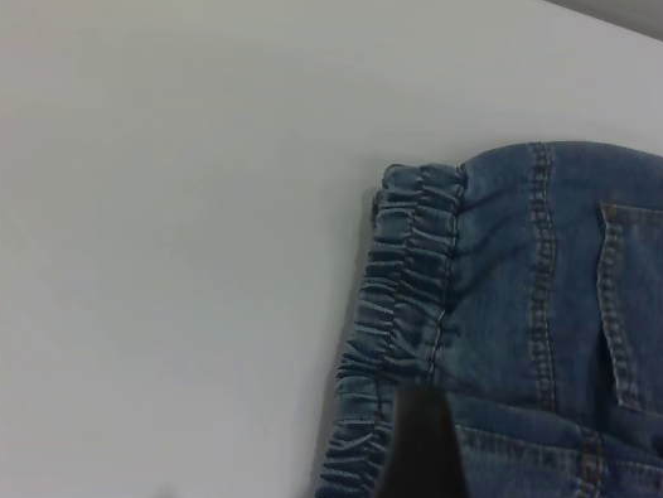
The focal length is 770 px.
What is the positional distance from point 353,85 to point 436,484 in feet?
1.221

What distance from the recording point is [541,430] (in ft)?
1.122

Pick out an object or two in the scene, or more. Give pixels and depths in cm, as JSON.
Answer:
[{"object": "waistband", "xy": [396, 312], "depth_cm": 36.4}]

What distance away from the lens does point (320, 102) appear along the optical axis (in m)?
0.432

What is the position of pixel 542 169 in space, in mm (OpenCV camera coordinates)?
(113, -43, 419)

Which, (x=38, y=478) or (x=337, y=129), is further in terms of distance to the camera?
(x=337, y=129)

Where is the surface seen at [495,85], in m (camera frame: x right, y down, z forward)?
(0.100, -0.100, 0.476)

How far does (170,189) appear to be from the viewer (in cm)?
38.2

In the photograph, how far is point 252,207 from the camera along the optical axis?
0.390 metres

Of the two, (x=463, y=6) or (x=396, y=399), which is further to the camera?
(x=463, y=6)

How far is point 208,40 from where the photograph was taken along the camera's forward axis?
430 mm

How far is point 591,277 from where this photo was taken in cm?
41.0

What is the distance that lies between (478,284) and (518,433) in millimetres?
77

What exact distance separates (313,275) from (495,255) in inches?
3.68

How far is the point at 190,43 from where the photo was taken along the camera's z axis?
42.5 centimetres

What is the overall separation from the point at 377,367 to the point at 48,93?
0.694 feet

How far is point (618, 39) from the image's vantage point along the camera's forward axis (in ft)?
1.721
